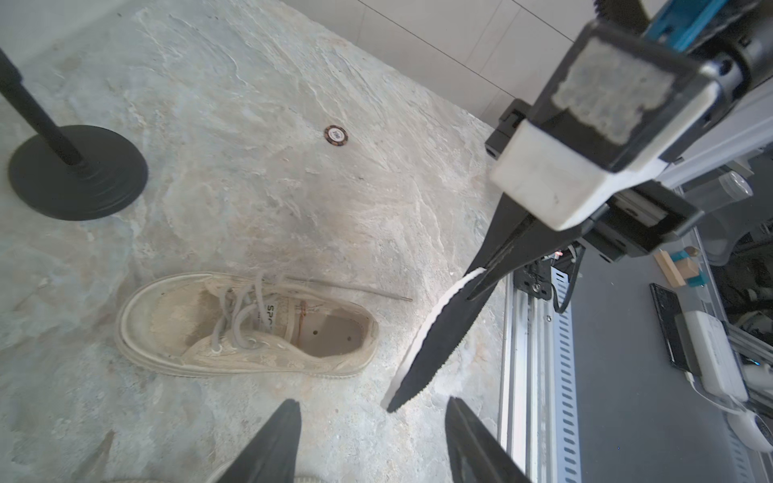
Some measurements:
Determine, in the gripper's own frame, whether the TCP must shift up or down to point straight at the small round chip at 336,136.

up

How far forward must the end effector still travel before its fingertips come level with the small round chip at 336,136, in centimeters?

41.8 cm

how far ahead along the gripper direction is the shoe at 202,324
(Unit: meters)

0.139 m

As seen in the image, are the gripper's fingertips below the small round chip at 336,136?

yes

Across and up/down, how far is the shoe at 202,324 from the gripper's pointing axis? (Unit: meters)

left 0.164 m, down 0.085 m

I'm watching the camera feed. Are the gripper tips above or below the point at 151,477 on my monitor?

above

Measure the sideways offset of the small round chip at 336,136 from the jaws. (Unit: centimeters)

left 6.3 cm

